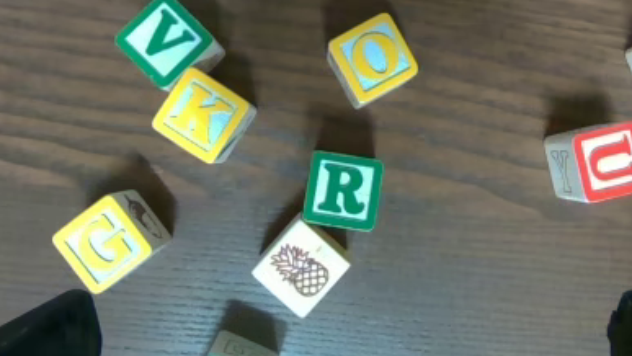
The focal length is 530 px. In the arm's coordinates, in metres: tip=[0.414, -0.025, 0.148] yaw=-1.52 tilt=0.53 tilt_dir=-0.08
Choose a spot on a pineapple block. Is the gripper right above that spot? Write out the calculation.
Pineapple block: at (304, 263)
Where the gripper would land: (323, 236)
Error right in the image ≈ -0.008 m
Error up in the image ≈ -0.012 m
Image right, in the arm's axes = (cos(yaw), sin(yaw)) = (cos(-1.52), sin(-1.52)) = (0.051, -0.999)
Image up, in the arm's axes = (-sin(yaw), cos(yaw)) = (0.999, 0.051)
Move = error right * image right + error up * image up = -0.008 * (0.051, -0.999) + (-0.012) * (0.999, 0.051) = (-0.012, 0.007) m
New position = tip + move = (0.414, -0.025) + (-0.012, 0.007) = (0.402, -0.018) m
Distance to move = sqrt((-0.012)^2 + 0.007^2) = 0.014 m
Lined up (within 0.02 m)? 0.014 < 0.02, so yes
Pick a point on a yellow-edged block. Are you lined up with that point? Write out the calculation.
Yellow-edged block: at (203, 118)
Where the gripper would land: (323, 236)
Error right in the image ≈ -0.051 m
Error up in the image ≈ 0.048 m
Image right, in the arm's axes = (cos(yaw), sin(yaw)) = (cos(-1.52), sin(-1.52)) = (0.051, -0.999)
Image up, in the arm's axes = (-sin(yaw), cos(yaw)) = (0.999, 0.051)
Move = error right * image right + error up * image up = -0.051 * (0.051, -0.999) + 0.048 * (0.999, 0.051) = (0.045, 0.053) m
New position = tip + move = (0.414, -0.025) + (0.045, 0.053) = (0.459, 0.028) m
Distance to move = sqrt(0.045^2 + 0.053^2) = 0.070 m
Lined up (within 0.02 m)? 0.070 >= 0.02, so no
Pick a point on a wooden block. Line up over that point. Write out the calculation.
Wooden block: at (108, 240)
Where the gripper would land: (323, 236)
Error right in the image ≈ -0.087 m
Error up in the image ≈ -0.003 m
Image right, in the arm's axes = (cos(yaw), sin(yaw)) = (cos(-1.52), sin(-1.52)) = (0.051, -0.999)
Image up, in the arm's axes = (-sin(yaw), cos(yaw)) = (0.999, 0.051)
Move = error right * image right + error up * image up = -0.087 * (0.051, -0.999) + (-0.003) * (0.999, 0.051) = (-0.007, 0.087) m
New position = tip + move = (0.414, -0.025) + (-0.007, 0.087) = (0.407, 0.062) m
Distance to move = sqrt((-0.007)^2 + 0.087^2) = 0.087 m
Already lined up (within 0.02 m)? 0.087 >= 0.02, so no
